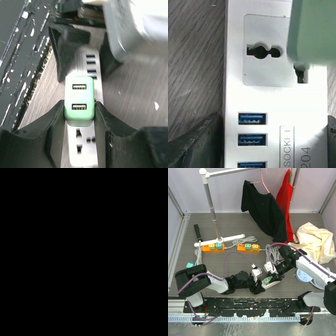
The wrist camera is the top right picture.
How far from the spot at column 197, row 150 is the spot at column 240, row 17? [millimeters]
60mm
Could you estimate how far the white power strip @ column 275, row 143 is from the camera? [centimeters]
11.4cm
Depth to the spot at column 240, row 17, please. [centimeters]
12.0cm
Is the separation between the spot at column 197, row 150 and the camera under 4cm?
No
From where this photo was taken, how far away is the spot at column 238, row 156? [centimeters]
11.2cm
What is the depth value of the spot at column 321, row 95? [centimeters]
12.0cm
